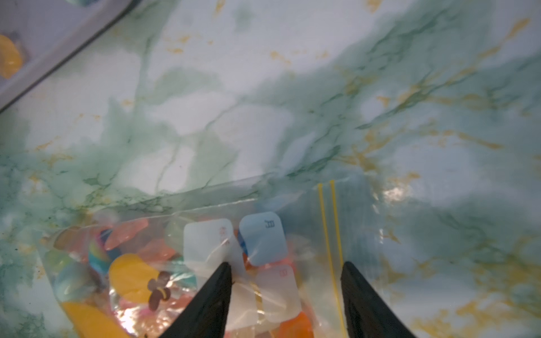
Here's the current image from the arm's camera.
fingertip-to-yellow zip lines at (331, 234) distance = 31 mm
